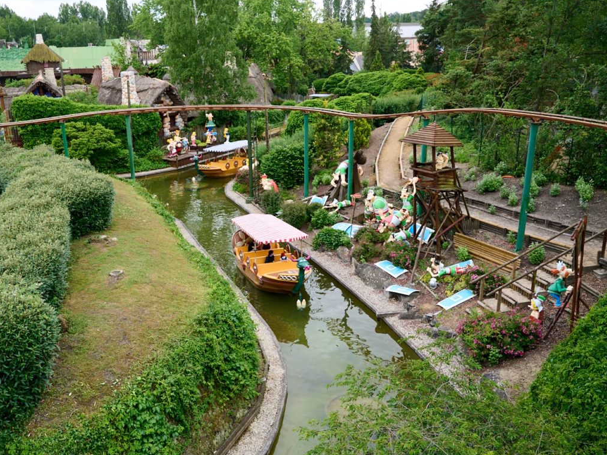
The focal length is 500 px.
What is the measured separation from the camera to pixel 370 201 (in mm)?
19023

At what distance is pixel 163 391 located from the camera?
822 cm

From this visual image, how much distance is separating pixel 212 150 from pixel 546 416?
26.8 meters

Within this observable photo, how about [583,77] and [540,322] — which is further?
[583,77]

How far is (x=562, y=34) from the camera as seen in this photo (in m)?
21.7

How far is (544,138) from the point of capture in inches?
829

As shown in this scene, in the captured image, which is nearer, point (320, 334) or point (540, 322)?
point (540, 322)

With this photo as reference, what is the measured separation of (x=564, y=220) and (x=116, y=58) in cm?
5428

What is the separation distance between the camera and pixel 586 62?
850 inches

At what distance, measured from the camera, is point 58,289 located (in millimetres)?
9871

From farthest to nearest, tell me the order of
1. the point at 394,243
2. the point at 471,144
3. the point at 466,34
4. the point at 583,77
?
the point at 466,34 → the point at 471,144 → the point at 583,77 → the point at 394,243

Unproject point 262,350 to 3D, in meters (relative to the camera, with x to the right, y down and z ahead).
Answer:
(-0.98, 2.93, 11.88)

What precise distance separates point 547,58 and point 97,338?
20042mm

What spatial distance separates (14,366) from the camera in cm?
696

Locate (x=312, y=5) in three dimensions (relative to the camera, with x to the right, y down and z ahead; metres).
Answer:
(1.13, -27.40, 61.50)

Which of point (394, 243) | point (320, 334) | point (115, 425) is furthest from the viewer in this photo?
point (394, 243)

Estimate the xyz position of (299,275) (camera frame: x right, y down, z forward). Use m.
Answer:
(-0.13, 1.41, 14.64)

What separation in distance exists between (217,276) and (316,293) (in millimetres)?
3421

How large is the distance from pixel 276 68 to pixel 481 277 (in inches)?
1741

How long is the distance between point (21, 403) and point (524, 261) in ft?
42.0

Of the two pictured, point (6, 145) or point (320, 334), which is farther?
point (6, 145)

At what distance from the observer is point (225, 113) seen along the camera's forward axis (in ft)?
129

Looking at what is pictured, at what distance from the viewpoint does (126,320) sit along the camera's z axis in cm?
980
